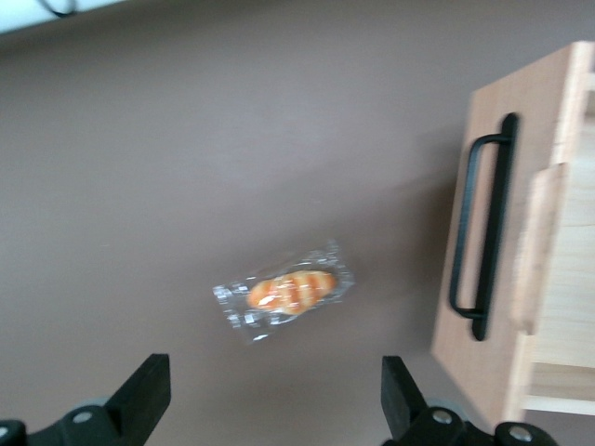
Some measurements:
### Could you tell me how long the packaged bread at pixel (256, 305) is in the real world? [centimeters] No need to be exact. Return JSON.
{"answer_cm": 20}

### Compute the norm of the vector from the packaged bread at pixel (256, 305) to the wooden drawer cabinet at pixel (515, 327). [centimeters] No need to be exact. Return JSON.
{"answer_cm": 35}

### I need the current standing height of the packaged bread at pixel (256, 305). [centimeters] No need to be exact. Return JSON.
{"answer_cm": 4}

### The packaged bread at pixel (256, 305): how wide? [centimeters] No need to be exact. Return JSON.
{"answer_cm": 8}

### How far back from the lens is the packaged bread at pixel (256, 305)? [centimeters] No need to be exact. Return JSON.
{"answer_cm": 54}

